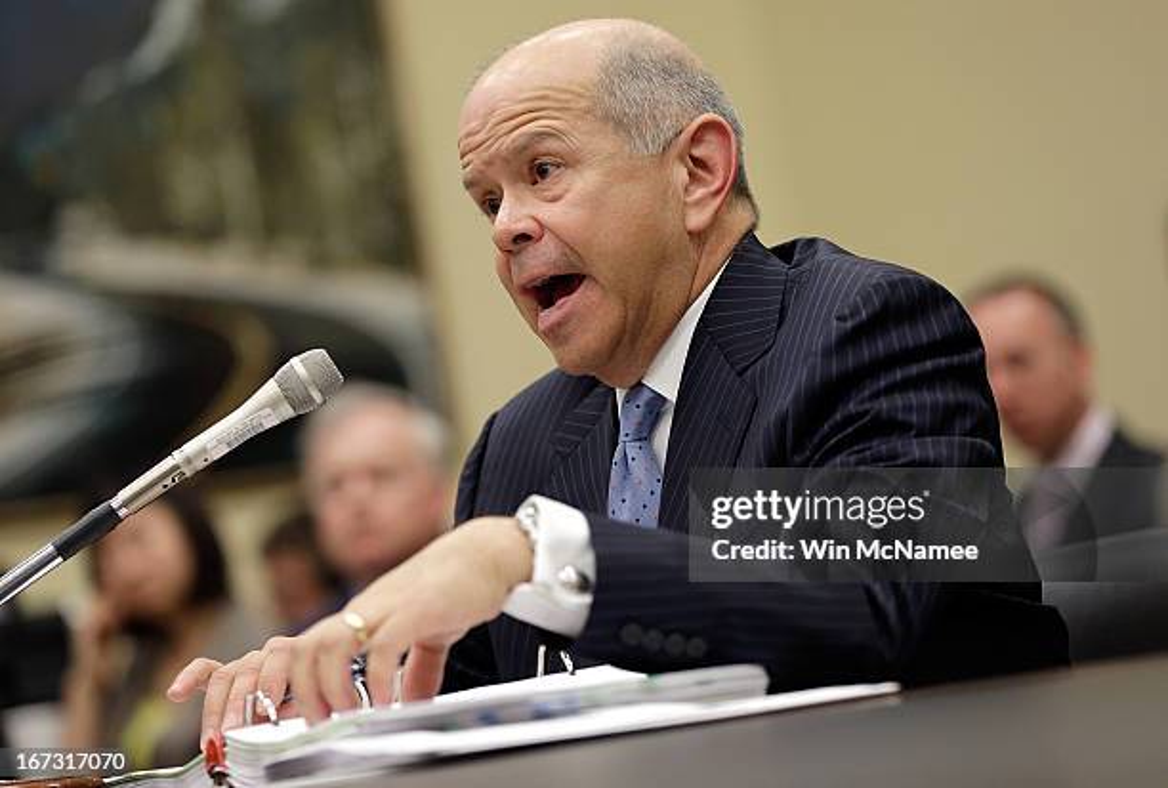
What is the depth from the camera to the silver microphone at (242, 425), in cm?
286.1
